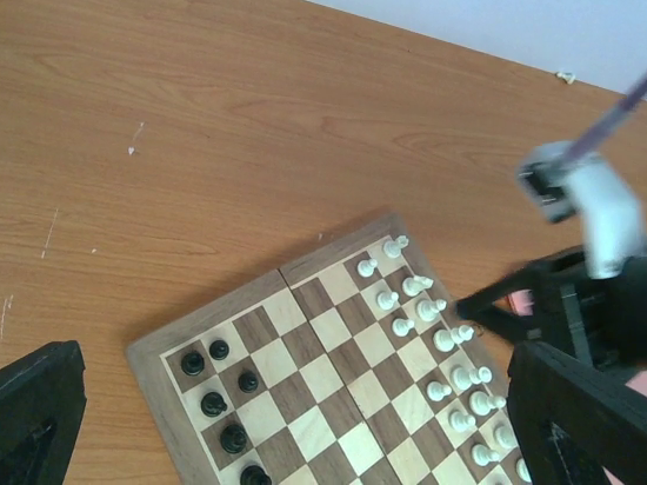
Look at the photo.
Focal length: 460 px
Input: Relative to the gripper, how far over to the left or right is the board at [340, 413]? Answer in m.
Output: Right: 0.036 m
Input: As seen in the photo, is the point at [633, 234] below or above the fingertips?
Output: Above
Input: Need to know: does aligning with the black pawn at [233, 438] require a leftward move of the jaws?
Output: Yes
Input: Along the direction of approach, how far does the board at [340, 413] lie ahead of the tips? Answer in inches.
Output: 7.7 in
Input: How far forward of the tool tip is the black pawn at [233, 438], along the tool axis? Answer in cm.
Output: 15.0 cm
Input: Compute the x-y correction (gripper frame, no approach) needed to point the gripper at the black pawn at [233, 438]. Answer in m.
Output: Left: 0.044 m and down: 0.212 m
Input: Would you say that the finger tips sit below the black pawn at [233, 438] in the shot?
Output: No
